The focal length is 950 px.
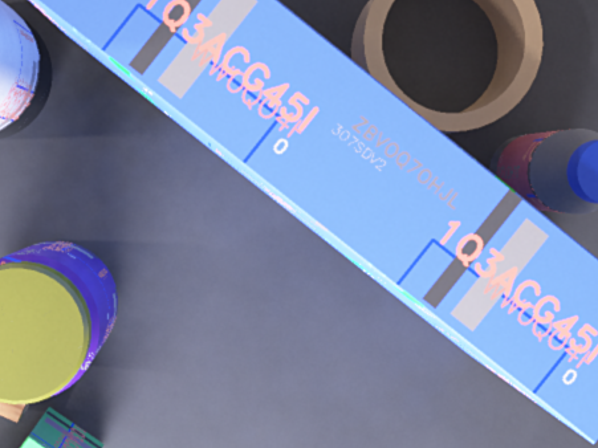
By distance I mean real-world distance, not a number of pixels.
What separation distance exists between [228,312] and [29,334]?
0.145 m

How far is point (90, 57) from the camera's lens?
0.533 m

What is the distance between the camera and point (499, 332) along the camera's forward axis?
1.221 feet

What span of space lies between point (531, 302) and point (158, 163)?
24.7cm

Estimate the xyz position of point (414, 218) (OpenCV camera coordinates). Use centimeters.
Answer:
(4.4, -0.2, 36.7)

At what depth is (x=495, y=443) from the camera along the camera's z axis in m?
0.566

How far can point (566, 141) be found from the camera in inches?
18.37

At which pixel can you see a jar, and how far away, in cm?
(32, 321), 42.8 cm

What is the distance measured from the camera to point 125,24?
35.3 centimetres

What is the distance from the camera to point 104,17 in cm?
35.2

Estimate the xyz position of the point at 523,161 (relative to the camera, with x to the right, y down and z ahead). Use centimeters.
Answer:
(11.6, -3.3, 49.9)

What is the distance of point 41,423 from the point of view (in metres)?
0.510

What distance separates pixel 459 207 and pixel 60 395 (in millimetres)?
285

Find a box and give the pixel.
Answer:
(338, 150)

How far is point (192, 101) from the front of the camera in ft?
1.171
